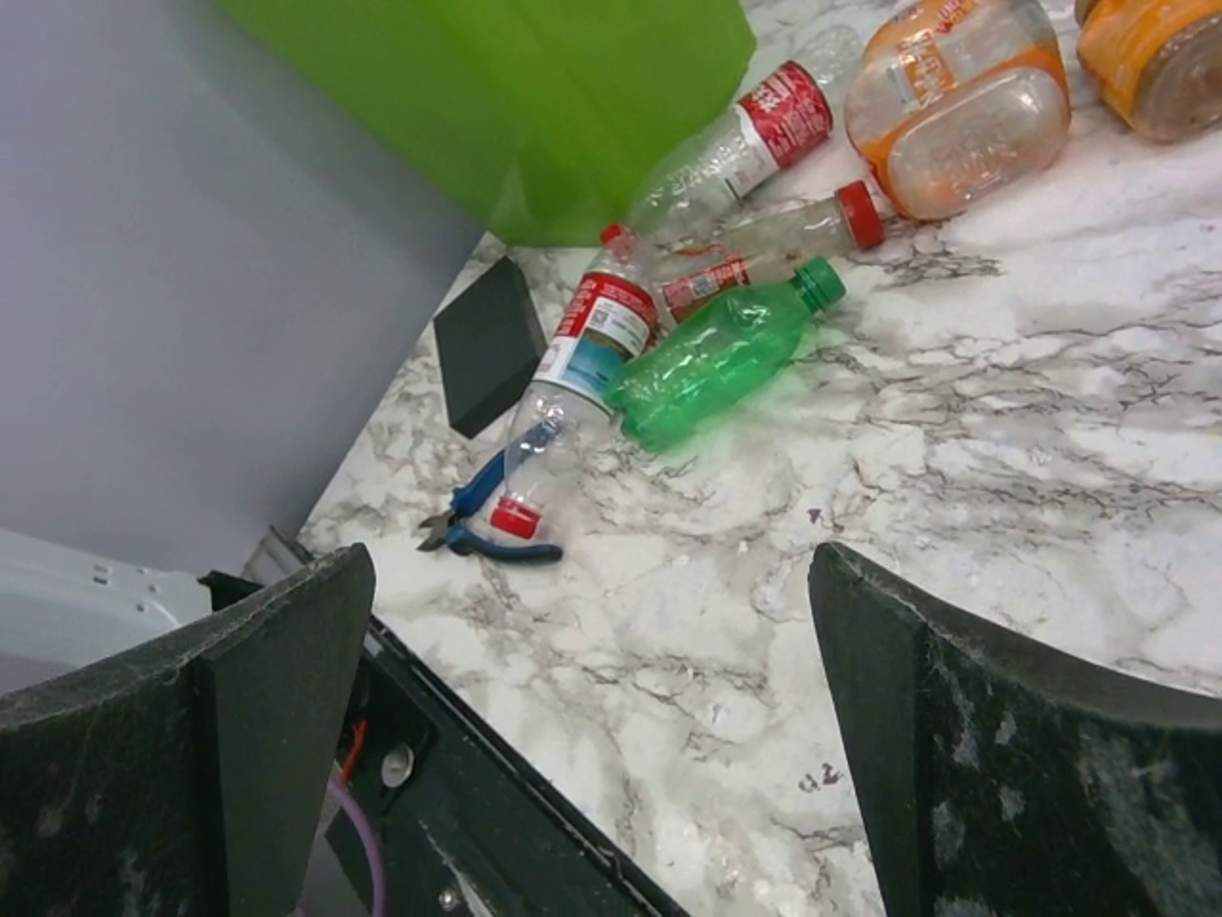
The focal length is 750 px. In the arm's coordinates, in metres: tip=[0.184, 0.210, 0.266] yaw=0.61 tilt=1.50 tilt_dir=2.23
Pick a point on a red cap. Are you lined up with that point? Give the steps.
Red cap: at (854, 199)
Where the gripper would land, going straight down: (948, 784)
Offset right in the picture ≈ 0.039 m, ignoring height (the point only appears left of the landing spot because of the viewpoint)
Offset up in the picture ≈ 0.321 m
Picture right, in the arm's axes = (cos(yaw), sin(yaw)) = (cos(0.61), sin(0.61)) = (0.820, 0.573)
Picture up, in the arm's axes = (-sin(yaw), cos(yaw)) = (-0.573, 0.820)
Move = offset right × picture right + offset up × picture up = 0.039 × (0.820, 0.573) + 0.321 × (-0.573, 0.820) = (-0.152, 0.286) m
Goal = tip + move = (0.184, 0.210) + (-0.152, 0.286) = (0.032, 0.496) m
Distance to move = √((-0.152)² + 0.286²) = 0.324 m
Lined up (within 0.02 m)? 0.324 ≥ 0.02, so no
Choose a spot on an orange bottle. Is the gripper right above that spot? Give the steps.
Orange bottle: at (957, 106)
Where the gripper would land, going straight down: (948, 784)
Offset right in the picture ≈ 0.108 m
Offset up in the picture ≈ 0.320 m
Picture right, in the arm's axes = (cos(yaw), sin(yaw)) = (cos(0.61), sin(0.61)) = (0.820, 0.573)
Picture up, in the arm's axes = (-sin(yaw), cos(yaw)) = (-0.573, 0.820)
Move = offset right × picture right + offset up × picture up = 0.108 × (0.820, 0.573) + 0.320 × (-0.573, 0.820) = (-0.095, 0.324) m
Goal = tip + move = (0.184, 0.210) + (-0.095, 0.324) = (0.089, 0.534) m
Distance to move = √((-0.095)² + 0.324²) = 0.338 m
Lined up (within 0.02 m)? 0.338 ≥ 0.02, so no
